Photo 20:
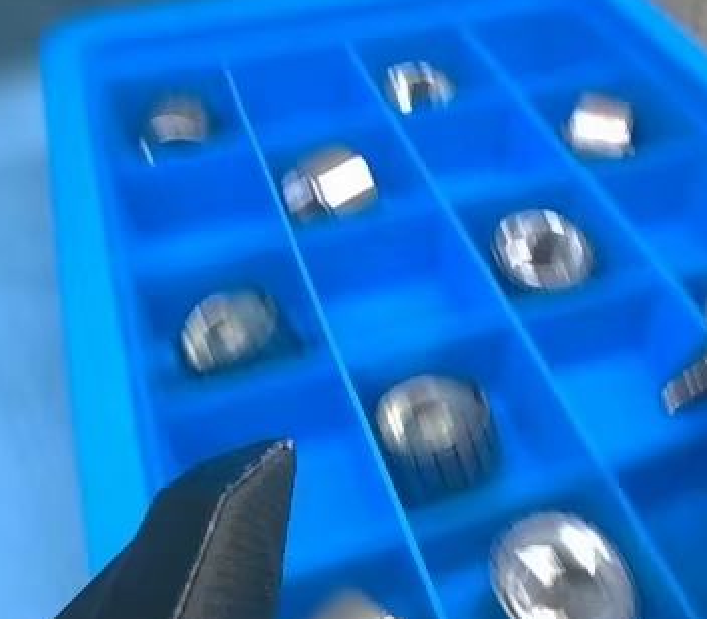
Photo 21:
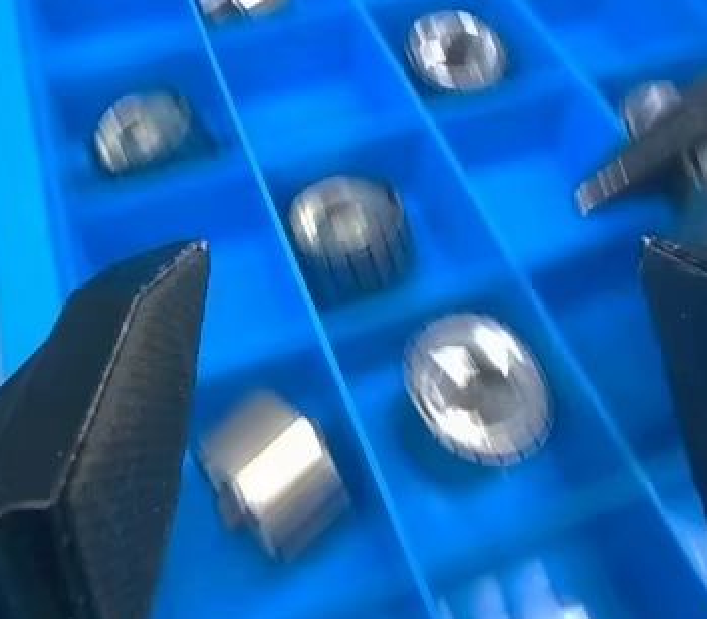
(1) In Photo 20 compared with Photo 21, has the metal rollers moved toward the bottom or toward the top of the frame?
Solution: Toward the bottom.
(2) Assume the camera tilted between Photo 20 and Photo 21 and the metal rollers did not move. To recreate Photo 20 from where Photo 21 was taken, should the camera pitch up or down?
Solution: Up.
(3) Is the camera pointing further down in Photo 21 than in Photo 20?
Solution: Yes.
